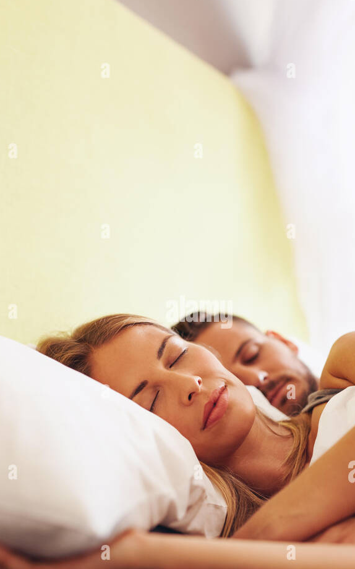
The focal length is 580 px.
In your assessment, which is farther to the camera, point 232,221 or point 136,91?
point 232,221

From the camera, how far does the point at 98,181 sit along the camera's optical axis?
1540 millimetres

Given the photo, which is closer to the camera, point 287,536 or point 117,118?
point 287,536

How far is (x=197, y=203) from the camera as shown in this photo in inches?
79.2

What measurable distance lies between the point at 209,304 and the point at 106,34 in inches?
33.7

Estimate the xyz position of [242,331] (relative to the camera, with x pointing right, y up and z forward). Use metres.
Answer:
(0.16, -0.12, 1.42)

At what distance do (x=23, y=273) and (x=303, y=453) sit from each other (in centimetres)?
70

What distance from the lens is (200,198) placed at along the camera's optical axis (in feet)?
6.66

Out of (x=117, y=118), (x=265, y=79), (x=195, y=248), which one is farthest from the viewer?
(x=265, y=79)

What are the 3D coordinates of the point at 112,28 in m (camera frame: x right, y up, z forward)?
(-0.18, 0.72, 1.72)

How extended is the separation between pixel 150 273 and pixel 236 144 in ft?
2.74

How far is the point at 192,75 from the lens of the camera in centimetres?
212

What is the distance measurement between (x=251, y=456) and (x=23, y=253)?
67cm

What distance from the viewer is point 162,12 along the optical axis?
2064 mm

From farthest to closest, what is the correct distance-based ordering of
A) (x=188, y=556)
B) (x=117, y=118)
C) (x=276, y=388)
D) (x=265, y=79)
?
1. (x=265, y=79)
2. (x=117, y=118)
3. (x=276, y=388)
4. (x=188, y=556)

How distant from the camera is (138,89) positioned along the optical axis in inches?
70.5

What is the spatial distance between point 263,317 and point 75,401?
5.55 ft

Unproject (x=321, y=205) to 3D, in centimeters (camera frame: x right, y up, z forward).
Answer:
(60, 32, 241)

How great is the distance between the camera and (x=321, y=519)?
62 centimetres

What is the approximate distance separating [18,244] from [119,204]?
434 millimetres

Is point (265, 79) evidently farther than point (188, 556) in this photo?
Yes

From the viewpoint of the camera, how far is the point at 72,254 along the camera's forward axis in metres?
1.42

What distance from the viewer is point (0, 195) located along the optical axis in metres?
1.21
